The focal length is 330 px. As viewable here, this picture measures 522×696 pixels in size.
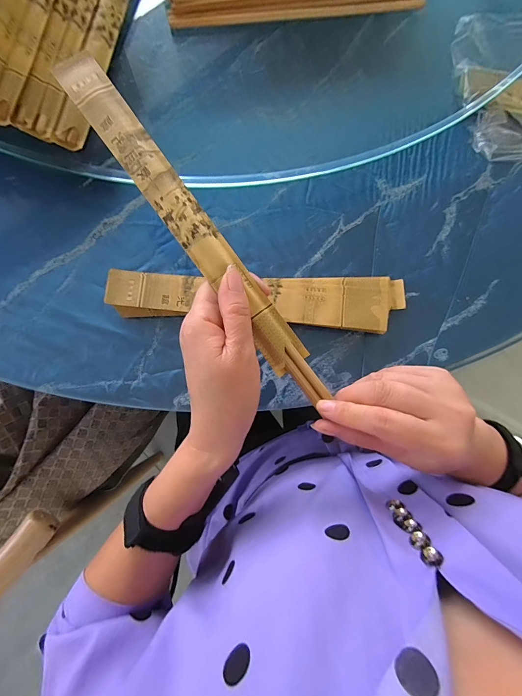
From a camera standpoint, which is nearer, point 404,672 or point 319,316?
point 404,672

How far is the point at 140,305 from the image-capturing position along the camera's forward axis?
312 mm

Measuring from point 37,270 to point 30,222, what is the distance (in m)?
0.058

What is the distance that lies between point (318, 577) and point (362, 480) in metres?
0.114

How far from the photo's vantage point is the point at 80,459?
0.515 meters

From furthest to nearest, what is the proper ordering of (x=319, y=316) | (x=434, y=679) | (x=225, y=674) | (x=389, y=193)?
(x=389, y=193) → (x=319, y=316) → (x=225, y=674) → (x=434, y=679)

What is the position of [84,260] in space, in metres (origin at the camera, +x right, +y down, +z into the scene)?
(-0.176, -0.087, 0.333)

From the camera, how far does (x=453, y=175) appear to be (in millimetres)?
364

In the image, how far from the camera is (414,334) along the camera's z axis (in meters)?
0.337

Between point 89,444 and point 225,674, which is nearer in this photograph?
point 225,674

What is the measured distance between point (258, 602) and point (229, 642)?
24mm

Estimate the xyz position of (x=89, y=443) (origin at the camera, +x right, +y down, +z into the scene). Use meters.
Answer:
(-0.267, 0.149, 0.519)

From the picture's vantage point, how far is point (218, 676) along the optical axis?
0.572 ft

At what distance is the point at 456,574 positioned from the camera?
0.184 m

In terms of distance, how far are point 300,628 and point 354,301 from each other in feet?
0.825

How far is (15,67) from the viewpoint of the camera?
0.927ft

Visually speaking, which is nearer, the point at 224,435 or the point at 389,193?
the point at 224,435

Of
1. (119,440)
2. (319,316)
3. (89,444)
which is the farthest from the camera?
(119,440)

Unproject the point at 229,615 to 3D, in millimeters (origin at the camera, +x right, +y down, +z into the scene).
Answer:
(-19, 161, 201)

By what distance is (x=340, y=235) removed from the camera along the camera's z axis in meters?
0.348

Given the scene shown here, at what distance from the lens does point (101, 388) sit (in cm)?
31.6

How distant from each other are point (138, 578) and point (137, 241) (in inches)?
11.79

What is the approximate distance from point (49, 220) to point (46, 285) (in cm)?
7.7
